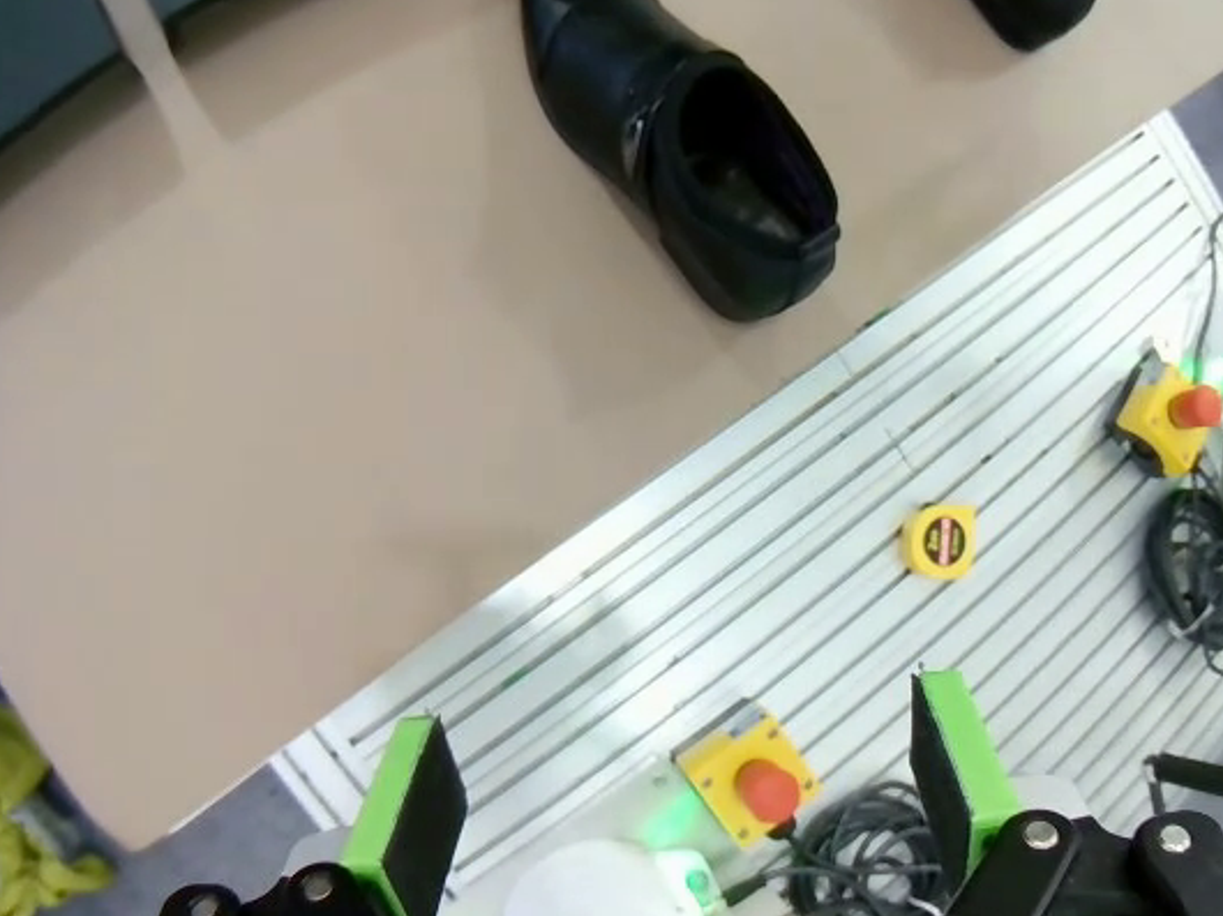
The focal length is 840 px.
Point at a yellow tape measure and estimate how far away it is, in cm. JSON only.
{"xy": [935, 545], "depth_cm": 64.3}
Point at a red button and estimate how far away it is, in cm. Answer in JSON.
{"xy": [767, 787], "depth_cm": 51.7}
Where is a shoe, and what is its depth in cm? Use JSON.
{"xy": [663, 111], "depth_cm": 39.1}
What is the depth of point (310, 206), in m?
0.429
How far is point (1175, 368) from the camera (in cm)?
66.4
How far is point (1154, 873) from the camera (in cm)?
8.5
